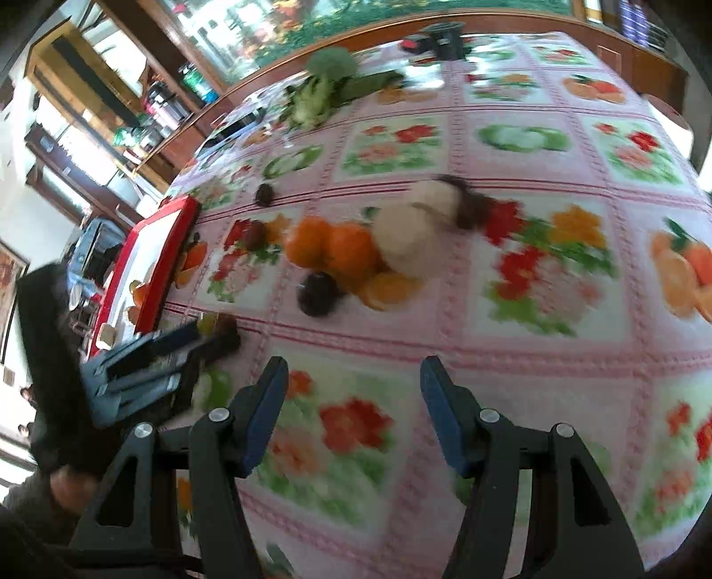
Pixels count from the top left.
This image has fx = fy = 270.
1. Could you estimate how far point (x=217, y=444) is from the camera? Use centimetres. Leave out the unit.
6.1
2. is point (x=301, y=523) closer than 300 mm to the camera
Yep
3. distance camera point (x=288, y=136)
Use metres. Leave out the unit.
0.322
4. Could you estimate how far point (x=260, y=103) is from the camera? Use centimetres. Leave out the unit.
47.6
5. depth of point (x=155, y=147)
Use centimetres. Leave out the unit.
125.5
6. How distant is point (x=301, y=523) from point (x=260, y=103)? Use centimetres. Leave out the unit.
68.3
